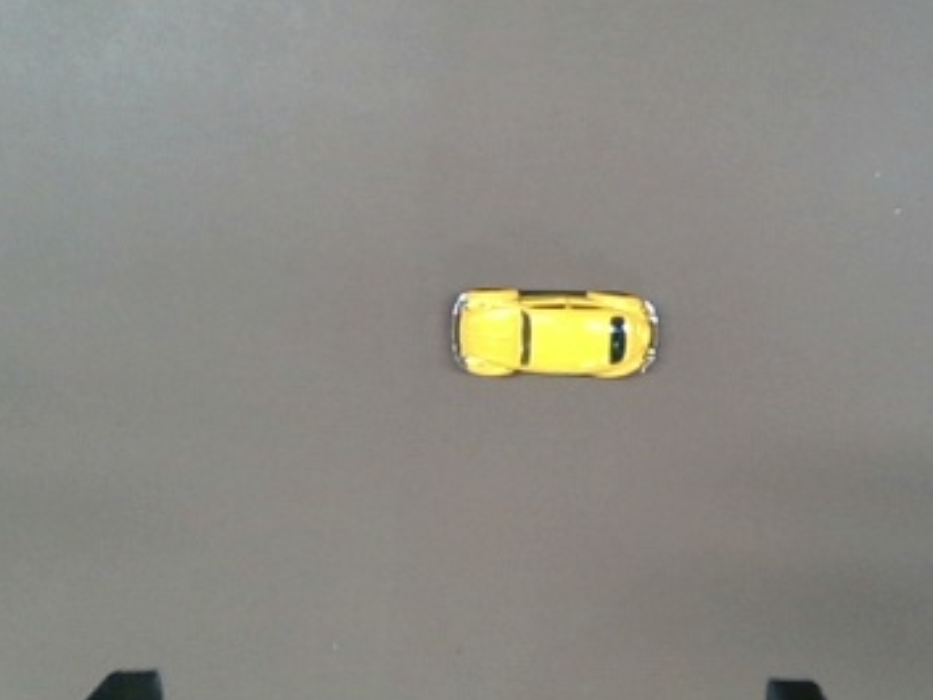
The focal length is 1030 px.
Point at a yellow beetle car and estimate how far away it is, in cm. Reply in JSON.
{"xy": [508, 331], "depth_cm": 55.2}
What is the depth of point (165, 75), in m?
0.57
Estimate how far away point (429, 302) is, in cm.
58.3
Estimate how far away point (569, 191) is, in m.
0.57
